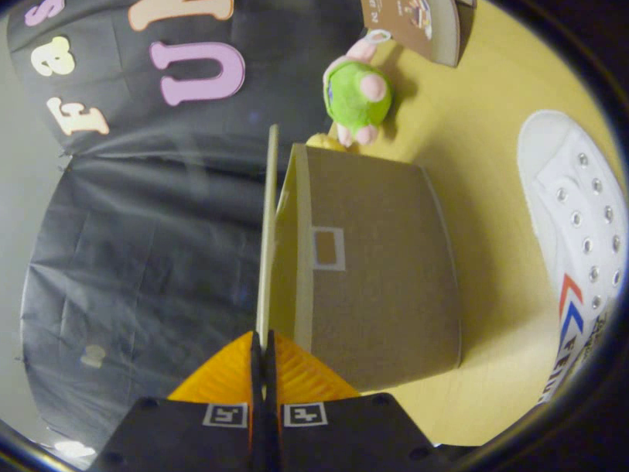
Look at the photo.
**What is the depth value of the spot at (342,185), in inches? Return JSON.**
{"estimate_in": 8.8}

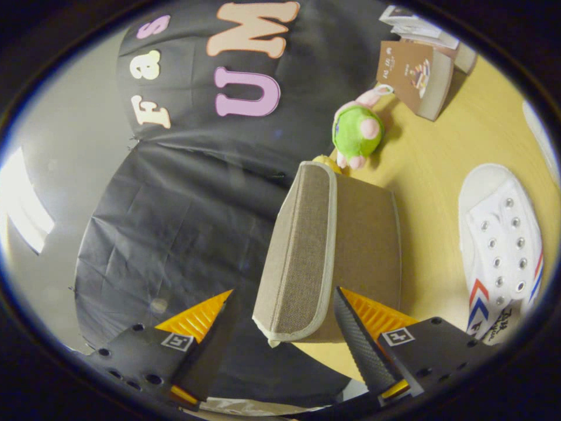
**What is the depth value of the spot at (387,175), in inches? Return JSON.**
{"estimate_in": 13.2}

